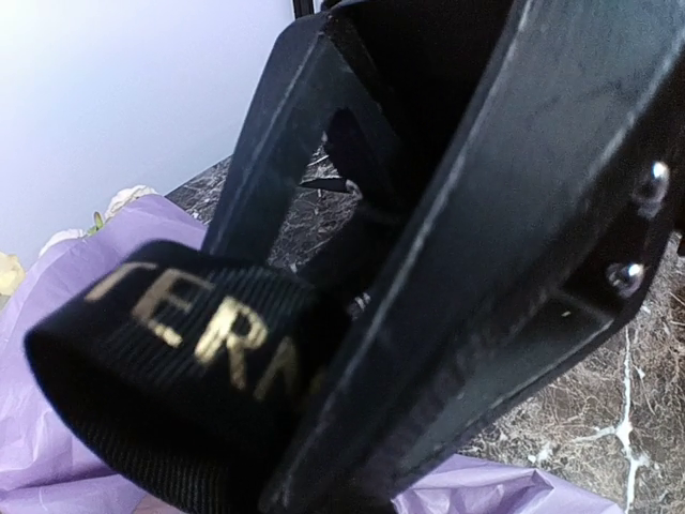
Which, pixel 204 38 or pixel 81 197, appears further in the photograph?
pixel 204 38

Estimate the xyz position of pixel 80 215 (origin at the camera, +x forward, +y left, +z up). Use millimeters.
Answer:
(424, 350, 59)

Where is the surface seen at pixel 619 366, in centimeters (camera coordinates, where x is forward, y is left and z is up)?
(21.6, -22.1, -8.4)

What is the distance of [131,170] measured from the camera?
0.473 metres

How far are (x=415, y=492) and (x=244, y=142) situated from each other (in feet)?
0.573

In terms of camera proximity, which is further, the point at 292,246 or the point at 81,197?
the point at 81,197

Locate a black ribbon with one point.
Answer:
(171, 332)

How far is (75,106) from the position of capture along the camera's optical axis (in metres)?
0.368

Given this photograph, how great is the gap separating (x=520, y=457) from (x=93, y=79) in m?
0.595

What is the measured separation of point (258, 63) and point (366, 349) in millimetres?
694

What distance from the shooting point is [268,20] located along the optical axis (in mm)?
584

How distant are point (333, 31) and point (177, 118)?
0.538 metres

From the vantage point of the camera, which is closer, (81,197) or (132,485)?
(132,485)

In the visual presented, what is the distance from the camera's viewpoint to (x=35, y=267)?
0.495 ft

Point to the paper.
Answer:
(24, 373)

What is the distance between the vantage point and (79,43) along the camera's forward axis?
33.7 centimetres

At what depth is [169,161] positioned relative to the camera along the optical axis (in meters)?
0.524

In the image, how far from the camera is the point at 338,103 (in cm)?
6.9

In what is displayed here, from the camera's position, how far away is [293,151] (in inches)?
2.60
